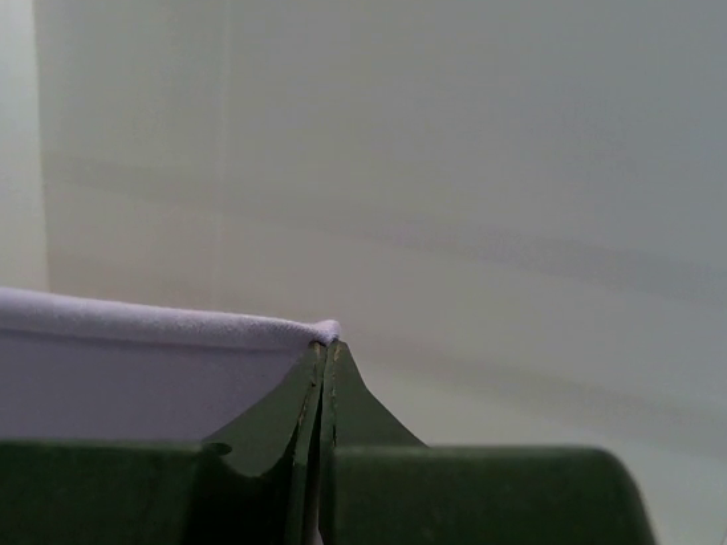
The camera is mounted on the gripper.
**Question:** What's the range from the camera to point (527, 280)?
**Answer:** Approximately 71.1 centimeters.

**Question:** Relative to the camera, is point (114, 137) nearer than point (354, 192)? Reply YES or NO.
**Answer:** NO.

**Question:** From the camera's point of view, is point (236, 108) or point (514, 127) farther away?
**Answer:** Point (236, 108).

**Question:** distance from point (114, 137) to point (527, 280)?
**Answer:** Approximately 71.6 centimeters.

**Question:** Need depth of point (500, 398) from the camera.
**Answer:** Approximately 75.6 centimeters.

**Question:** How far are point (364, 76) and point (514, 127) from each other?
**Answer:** Approximately 21.6 centimeters.

